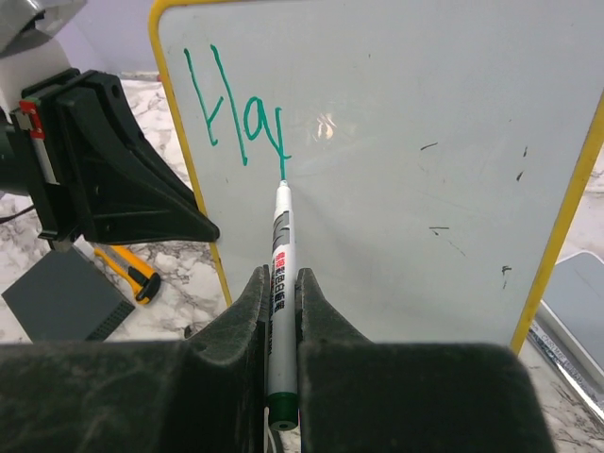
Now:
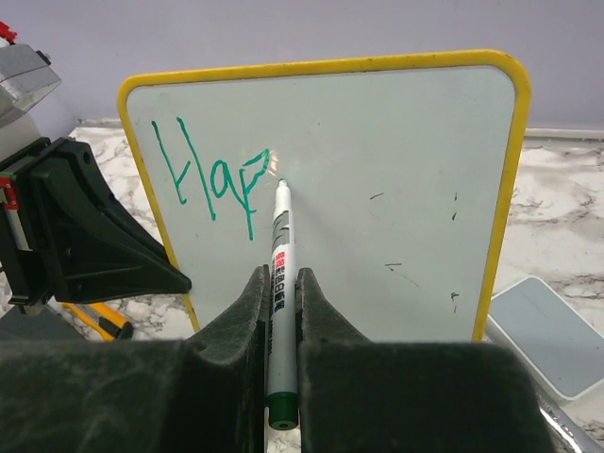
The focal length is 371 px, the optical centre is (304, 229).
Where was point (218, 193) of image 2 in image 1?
[251, 135]
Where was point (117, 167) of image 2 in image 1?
[150, 120]
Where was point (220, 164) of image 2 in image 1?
[255, 102]
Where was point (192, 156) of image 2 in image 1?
[225, 91]
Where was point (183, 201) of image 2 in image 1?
[214, 142]
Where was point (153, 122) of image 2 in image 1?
[185, 50]
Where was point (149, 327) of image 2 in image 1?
[176, 280]
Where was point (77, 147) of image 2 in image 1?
[106, 79]
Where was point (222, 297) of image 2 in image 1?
[250, 249]
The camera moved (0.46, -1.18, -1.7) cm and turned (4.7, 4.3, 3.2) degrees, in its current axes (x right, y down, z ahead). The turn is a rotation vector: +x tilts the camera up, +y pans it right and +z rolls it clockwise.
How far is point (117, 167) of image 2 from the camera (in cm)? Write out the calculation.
Match in image 1: (150, 120)
Lens distortion: small
Corrected for the turn = (150, 120) rotated by (-4.7, -4.3, -3.2) degrees = (115, 159)
Parallax in y = 159 - 167 = -8 px, too small to triangulate
Depth by eye ~ 64.9 cm
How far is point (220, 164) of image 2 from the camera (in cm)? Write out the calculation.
Match in image 1: (255, 102)
Lens distortion: small
Corrected for the turn = (255, 102) rotated by (-4.7, -4.3, -3.2) degrees = (222, 137)
Parallax in y = 137 - 164 = -27 px
Pixels from centre = 137 - 229 = -92 px
Depth = (focal length * move down - pixels from centre * move ahead) / parallax = (371 * (-1.18) - (-92) * (-1.7)) / (-27) = (-437.78 - 156.4) / (-27) = -594.18 / (-27) = 22.0 cm
